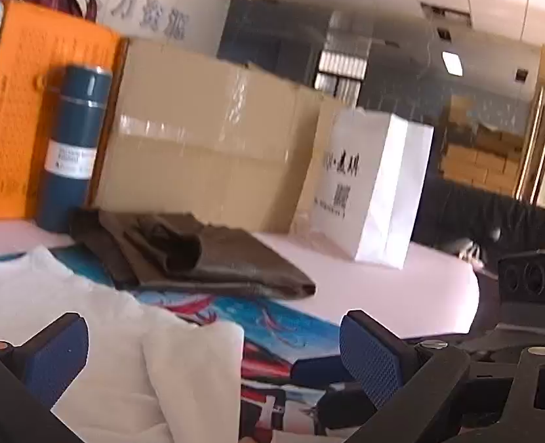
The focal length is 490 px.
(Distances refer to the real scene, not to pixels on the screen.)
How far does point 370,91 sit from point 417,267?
5.21 m

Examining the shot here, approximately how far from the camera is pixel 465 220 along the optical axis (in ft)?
6.36

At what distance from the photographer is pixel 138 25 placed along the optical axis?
518.5 centimetres

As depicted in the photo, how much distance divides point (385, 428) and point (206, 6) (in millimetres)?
6569

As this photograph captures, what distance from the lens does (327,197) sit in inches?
38.45

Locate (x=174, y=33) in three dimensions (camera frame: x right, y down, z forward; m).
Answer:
(-1.184, -2.328, 5.658)

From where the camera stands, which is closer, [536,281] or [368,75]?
[536,281]

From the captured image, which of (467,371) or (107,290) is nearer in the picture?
(467,371)

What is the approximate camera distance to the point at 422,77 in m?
5.69

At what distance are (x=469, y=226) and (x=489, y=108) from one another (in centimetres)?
420.8

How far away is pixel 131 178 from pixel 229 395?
47.0 cm

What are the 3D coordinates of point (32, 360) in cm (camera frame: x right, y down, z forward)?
(-5.4, 3.3, 9.9)

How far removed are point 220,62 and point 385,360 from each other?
73.2cm

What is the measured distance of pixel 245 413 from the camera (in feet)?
1.11

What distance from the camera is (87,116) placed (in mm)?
592

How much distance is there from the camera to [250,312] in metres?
0.53

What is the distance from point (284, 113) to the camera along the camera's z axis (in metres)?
0.90

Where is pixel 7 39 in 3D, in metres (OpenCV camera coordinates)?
(-0.329, -0.229, 0.520)

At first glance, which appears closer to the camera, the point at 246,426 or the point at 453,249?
the point at 246,426

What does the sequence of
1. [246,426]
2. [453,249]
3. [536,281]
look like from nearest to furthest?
[536,281] → [246,426] → [453,249]

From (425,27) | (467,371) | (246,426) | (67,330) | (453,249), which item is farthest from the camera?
(425,27)

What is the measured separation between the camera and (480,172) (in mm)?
4747

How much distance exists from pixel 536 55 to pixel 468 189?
3952 millimetres
